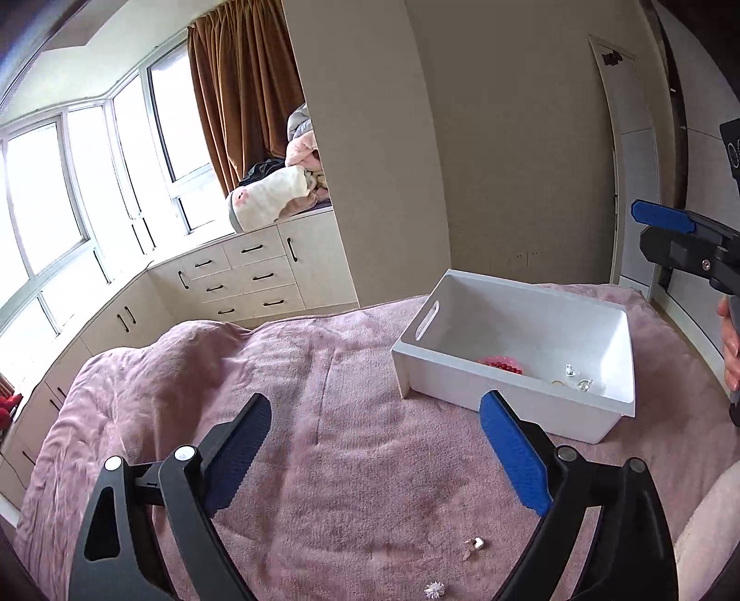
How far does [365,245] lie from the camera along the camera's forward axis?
0.989 metres

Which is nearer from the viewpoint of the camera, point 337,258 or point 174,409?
point 174,409

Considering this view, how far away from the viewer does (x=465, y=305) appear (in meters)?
0.438

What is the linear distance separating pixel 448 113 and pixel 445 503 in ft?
3.442

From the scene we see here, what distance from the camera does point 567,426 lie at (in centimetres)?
25.4

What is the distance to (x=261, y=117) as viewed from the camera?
50.70 inches

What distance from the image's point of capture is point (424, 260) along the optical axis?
1012 mm

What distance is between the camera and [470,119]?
767mm

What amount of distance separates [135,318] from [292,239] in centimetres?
116.1

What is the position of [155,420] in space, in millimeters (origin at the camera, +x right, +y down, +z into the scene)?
(-372, 173, 356)

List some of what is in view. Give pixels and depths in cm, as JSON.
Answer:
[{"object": "beige wall", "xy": [508, 162], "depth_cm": 85.4}, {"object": "white bin", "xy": [462, 388], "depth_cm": 32.0}, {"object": "pink bedspread", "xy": [323, 393], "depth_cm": 41.6}, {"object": "plush toy", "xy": [273, 198], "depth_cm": 118.0}]

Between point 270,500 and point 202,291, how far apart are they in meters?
1.592

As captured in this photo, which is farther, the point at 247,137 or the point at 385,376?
the point at 247,137

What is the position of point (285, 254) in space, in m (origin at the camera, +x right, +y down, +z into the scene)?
(-0.444, -0.333, 1.373)

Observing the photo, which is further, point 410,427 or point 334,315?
point 334,315

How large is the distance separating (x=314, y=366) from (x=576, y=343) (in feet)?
1.401

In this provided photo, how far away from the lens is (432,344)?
42.3 cm

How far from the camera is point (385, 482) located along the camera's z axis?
294 mm
